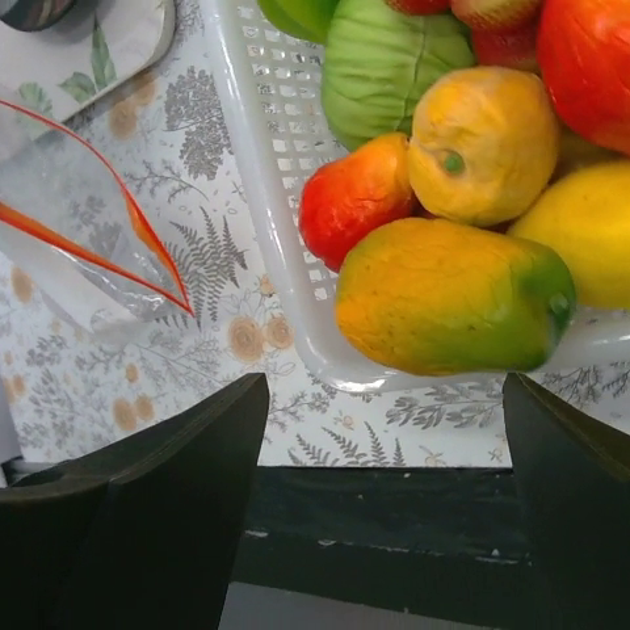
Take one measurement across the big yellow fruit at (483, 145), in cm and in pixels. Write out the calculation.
True size ≈ 5.6 cm
Endpoints: (410, 136), (556, 155)
Size in the image = √((556 - 410)² + (155 - 136)²) = 147 px
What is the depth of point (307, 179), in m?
0.280
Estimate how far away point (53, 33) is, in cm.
48.3
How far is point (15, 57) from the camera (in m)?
0.522
